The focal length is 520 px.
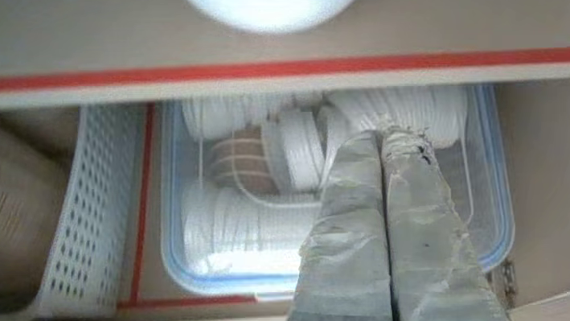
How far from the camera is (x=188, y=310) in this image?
0.640 m

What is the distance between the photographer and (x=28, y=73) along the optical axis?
0.292 metres

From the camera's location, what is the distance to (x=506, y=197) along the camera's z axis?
17.43 inches

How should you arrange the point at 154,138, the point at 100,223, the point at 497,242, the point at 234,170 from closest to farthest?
the point at 497,242
the point at 234,170
the point at 100,223
the point at 154,138

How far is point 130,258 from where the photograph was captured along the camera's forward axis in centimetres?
68.0

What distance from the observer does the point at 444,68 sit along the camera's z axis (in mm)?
268

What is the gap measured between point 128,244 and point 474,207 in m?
0.440

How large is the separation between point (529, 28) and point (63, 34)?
26.1cm

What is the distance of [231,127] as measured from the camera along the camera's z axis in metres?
0.528

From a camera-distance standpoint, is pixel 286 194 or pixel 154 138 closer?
pixel 286 194

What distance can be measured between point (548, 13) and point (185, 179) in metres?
0.333

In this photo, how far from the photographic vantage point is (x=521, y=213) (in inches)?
18.54

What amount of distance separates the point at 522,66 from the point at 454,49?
3.7cm

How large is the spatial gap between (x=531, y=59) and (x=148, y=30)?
21.1cm

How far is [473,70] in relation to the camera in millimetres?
268

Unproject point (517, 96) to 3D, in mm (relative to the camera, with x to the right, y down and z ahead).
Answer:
(217, -59, 464)

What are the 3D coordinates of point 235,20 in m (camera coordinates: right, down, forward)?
(-0.024, -0.069, 0.261)

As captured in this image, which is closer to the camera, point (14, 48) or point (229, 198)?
point (14, 48)

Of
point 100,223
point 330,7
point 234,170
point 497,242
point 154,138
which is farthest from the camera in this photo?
point 154,138

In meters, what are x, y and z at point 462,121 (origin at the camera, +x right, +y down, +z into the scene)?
(0.178, -0.039, 0.502)

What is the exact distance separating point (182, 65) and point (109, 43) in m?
0.046

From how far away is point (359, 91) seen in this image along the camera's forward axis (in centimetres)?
49.8
